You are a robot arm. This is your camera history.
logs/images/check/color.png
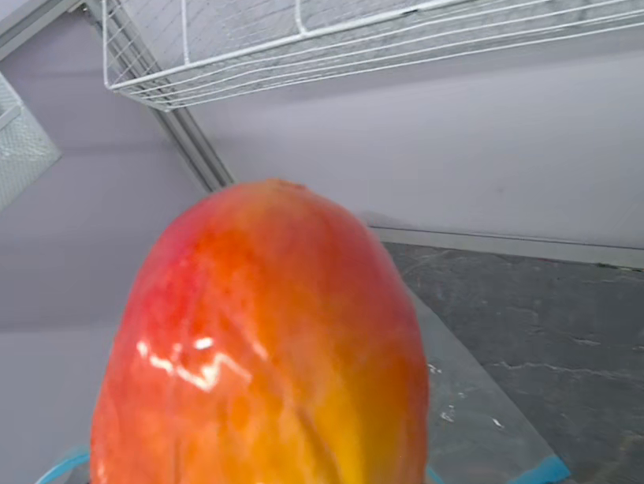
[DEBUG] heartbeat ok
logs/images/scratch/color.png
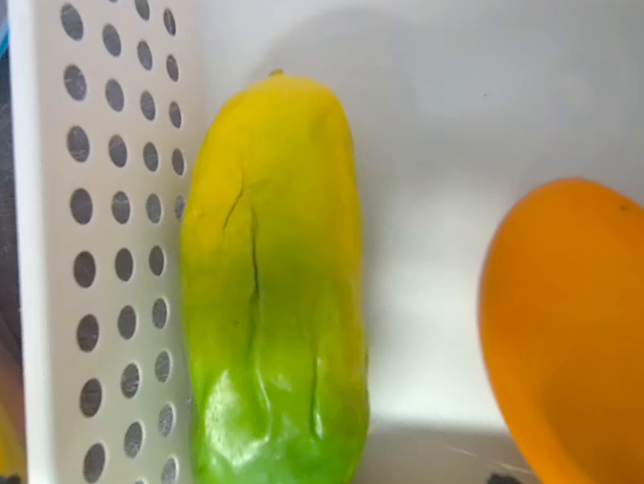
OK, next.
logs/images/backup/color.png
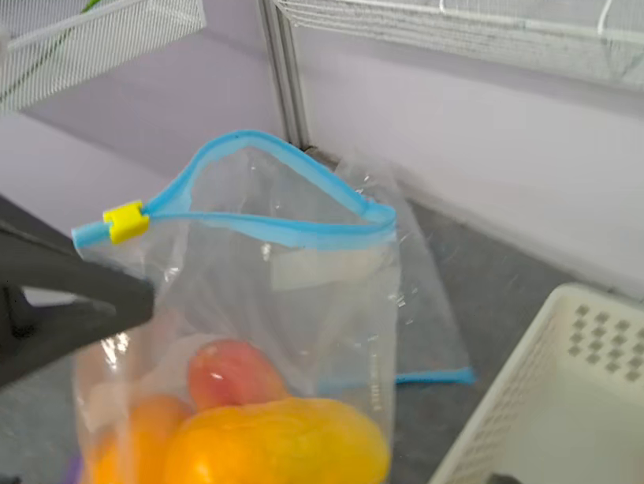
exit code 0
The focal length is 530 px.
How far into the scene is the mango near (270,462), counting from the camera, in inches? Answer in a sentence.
Relative to the camera, the mango near (270,462) sits at a depth of 8.6 in.
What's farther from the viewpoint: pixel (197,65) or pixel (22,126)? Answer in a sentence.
Seen from the camera, of pixel (197,65) and pixel (22,126) the further one is pixel (197,65).
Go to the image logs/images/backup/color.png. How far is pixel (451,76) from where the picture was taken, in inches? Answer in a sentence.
Pixel (451,76) is at a depth of 25.4 in.
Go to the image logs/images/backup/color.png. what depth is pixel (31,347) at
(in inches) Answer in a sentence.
From the lens, pixel (31,347) is about 7.4 in away.
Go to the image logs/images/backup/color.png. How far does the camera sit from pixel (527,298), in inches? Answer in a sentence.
Looking through the camera, pixel (527,298) is about 24.3 in away.
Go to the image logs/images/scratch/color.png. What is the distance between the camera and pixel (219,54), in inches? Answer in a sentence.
Pixel (219,54) appears at a camera distance of 7.2 in.
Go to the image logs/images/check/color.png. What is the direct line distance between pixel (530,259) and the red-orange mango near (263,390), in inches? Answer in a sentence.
Measured point to point, pixel (530,259) and the red-orange mango near (263,390) are 19.3 in apart.
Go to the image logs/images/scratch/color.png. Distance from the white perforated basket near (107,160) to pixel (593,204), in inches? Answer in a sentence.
Taking depth into account, pixel (593,204) and the white perforated basket near (107,160) are 4.9 in apart.
